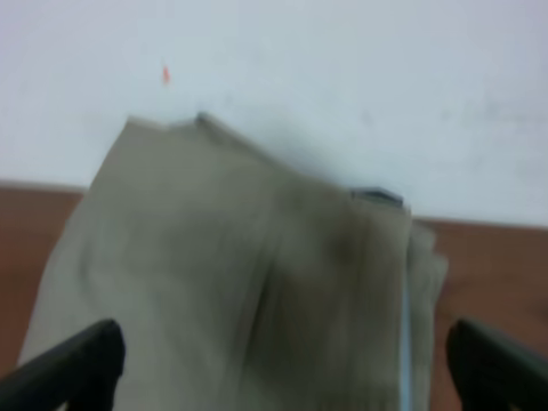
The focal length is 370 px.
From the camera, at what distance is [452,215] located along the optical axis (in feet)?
1.305

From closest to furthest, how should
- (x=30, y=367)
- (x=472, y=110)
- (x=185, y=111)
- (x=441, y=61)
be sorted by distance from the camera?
(x=30, y=367) → (x=441, y=61) → (x=472, y=110) → (x=185, y=111)

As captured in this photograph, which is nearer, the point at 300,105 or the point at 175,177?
the point at 175,177

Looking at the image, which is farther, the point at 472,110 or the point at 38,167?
the point at 38,167

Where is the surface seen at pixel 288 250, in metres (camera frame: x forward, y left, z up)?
(0.284, -0.011, -0.034)

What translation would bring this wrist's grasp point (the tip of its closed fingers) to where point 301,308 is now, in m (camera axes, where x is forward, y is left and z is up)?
(0.171, -0.018, -0.040)

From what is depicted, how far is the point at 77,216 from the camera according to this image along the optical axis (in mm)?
271

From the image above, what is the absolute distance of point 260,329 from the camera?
256 millimetres

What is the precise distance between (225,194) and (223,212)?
0.015 metres

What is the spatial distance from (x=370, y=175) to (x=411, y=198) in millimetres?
56

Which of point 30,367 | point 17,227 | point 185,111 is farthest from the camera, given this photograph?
point 17,227

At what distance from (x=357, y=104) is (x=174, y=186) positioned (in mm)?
164

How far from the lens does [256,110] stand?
1.089ft

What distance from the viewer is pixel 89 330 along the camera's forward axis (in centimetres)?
8.2

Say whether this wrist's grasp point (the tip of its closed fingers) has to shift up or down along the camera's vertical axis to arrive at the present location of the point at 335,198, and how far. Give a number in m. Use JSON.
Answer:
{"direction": "up", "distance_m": 0.040}

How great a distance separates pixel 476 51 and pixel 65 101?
36.4 centimetres

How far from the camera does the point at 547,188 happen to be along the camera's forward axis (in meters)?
0.345

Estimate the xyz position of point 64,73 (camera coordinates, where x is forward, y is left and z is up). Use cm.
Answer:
(34.0, 19.0, 12.0)

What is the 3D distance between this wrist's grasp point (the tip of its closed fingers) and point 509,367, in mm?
50

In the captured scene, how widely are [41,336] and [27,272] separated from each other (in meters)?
0.182

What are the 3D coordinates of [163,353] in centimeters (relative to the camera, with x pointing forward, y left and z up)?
(24.6, 7.2, -9.7)

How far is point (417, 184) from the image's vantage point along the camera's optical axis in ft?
1.212

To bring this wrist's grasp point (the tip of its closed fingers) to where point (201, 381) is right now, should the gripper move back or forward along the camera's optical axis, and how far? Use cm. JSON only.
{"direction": "forward", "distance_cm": 14.5}

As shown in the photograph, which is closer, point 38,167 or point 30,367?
point 30,367

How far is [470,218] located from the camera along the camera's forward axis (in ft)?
1.306

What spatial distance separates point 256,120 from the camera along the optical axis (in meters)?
0.341

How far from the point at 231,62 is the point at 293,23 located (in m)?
0.061
